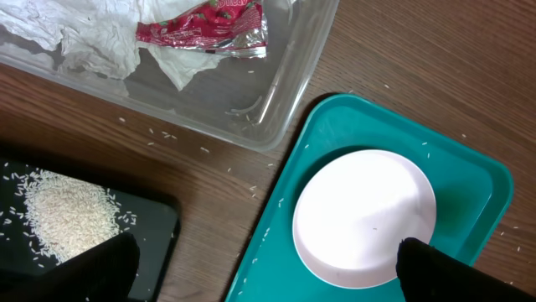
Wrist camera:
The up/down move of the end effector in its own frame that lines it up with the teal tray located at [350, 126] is 5 cm down.
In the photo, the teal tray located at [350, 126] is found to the right of the gripper.
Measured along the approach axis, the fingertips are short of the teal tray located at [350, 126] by 24 cm.
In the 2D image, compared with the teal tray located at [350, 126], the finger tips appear lower.
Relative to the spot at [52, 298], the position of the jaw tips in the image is higher.
